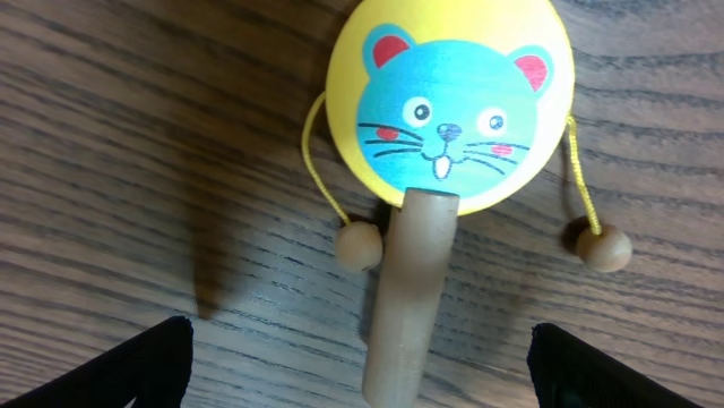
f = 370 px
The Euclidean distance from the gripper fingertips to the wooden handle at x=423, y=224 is 3.7cm.
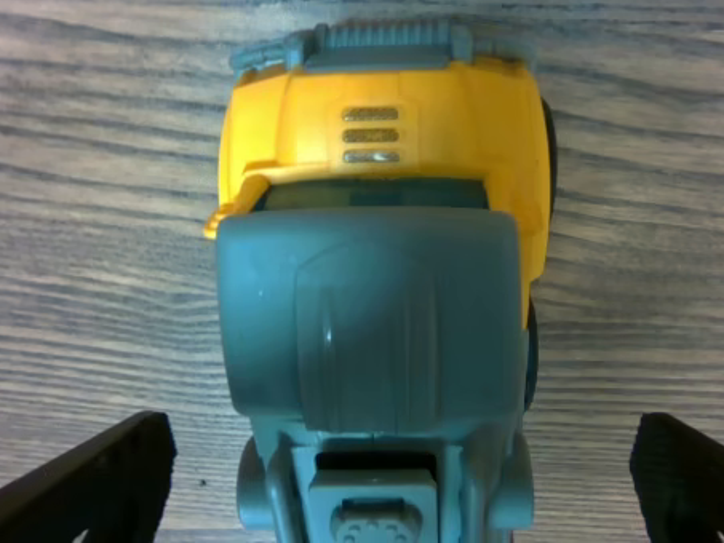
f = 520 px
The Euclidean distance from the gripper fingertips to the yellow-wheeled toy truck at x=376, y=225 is 5.0cm.
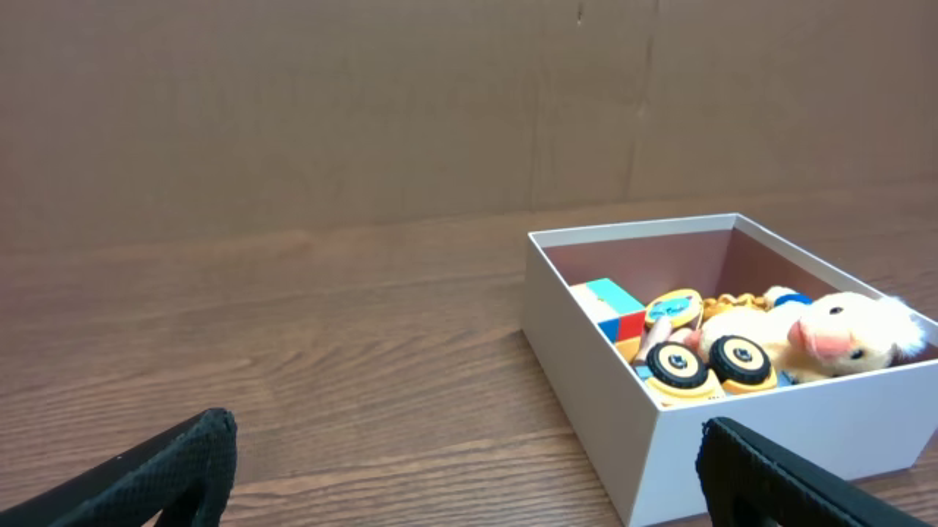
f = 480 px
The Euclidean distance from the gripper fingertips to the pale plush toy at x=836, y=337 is 27.0cm.
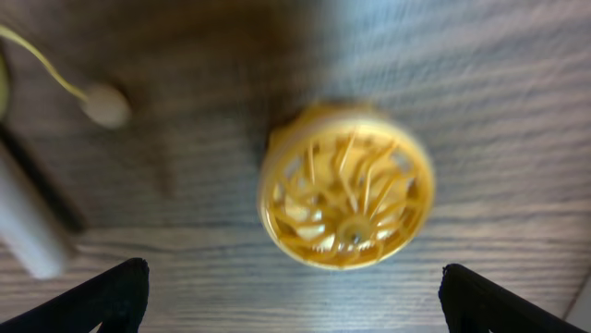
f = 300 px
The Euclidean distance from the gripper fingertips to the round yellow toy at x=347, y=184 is 3.4cm.
